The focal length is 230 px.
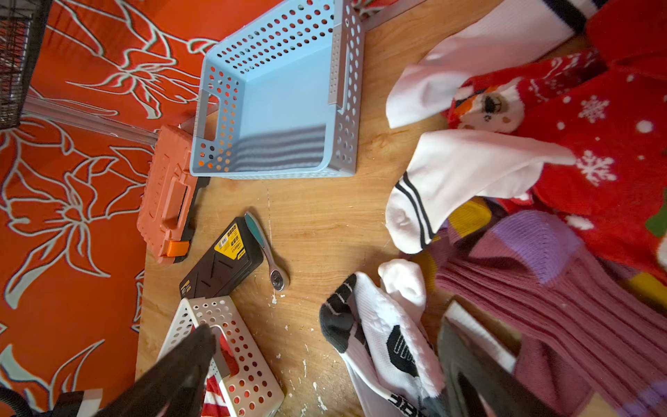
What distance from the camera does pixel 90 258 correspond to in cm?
64.6

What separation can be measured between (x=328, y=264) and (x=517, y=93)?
26.3cm

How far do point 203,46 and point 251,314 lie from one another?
1.460 feet

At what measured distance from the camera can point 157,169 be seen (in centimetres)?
56.2

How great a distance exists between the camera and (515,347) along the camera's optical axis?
0.204 metres

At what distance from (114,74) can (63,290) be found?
529 millimetres

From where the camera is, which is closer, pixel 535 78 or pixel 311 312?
pixel 535 78

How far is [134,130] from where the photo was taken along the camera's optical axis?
0.727 metres

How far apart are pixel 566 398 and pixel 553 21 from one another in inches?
11.31

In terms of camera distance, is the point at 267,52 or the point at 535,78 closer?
the point at 535,78

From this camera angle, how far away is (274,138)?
0.410m

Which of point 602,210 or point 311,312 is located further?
point 311,312

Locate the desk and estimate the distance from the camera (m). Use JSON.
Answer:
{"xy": [318, 223], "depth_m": 0.342}

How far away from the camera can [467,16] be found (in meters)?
0.251

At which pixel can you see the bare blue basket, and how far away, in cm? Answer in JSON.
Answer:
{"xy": [274, 108], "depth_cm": 41.9}

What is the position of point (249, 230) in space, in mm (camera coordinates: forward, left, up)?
(413, 135, -45)

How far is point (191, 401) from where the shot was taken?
8.2cm

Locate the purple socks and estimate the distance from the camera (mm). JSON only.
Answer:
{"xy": [541, 288], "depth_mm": 157}

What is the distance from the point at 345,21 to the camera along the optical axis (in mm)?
269

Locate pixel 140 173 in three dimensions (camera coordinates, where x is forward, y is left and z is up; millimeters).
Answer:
(755, 600, 90)
